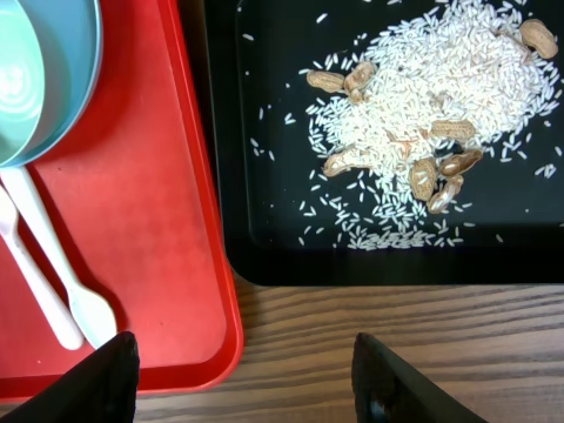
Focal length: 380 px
The distance from the camera to the spot at pixel (x=233, y=228) is 23.5 centimeters.
The segment joining the spot at pixel (x=295, y=38) and the spot at pixel (x=388, y=81) has a length of 6.1 centimeters.
Seen from the camera, the spot at pixel (x=430, y=167) lies at a depth of 23.8 centimeters.
From the viewpoint of this photo, the spot at pixel (x=56, y=112) is 21.7 centimeters away.
Measured from the camera, the spot at pixel (x=329, y=75) is 23.2 centimeters away.
Checking the spot at pixel (x=541, y=397) against the spot at pixel (x=388, y=81), the farther from the camera turns out to be the spot at pixel (x=541, y=397).
Between the spot at pixel (x=329, y=75) and the spot at pixel (x=56, y=112), the distance is 16.6 centimeters.
The z-distance from the camera to the spot at pixel (x=295, y=38) is 23.2 centimeters.
